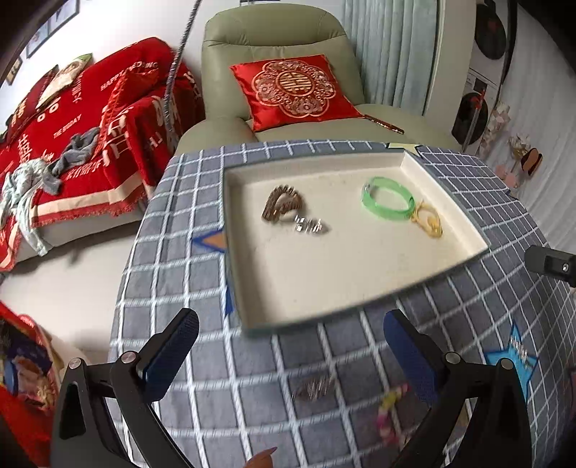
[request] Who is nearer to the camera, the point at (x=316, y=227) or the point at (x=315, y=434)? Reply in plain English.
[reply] The point at (x=315, y=434) is nearer the lens.
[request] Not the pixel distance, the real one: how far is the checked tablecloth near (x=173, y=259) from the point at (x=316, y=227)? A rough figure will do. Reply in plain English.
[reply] ~6 inches
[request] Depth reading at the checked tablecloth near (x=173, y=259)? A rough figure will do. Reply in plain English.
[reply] I'd estimate 9 inches.
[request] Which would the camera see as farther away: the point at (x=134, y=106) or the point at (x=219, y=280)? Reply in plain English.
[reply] Probably the point at (x=134, y=106).
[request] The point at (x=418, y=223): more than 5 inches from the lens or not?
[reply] Yep.
